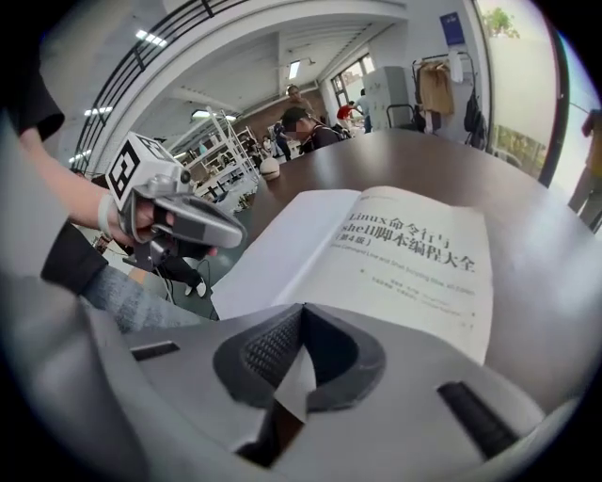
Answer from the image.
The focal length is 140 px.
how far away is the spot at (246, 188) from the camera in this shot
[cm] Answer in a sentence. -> It's 240.9 cm away.
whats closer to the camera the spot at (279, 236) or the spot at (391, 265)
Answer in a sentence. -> That would be the spot at (391, 265).
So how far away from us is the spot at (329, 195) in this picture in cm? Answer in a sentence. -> It's about 28.9 cm away.
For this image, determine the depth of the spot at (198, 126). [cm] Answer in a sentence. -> It's roughly 151.2 cm from the lens.
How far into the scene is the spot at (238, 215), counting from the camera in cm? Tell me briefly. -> Roughly 256.0 cm.
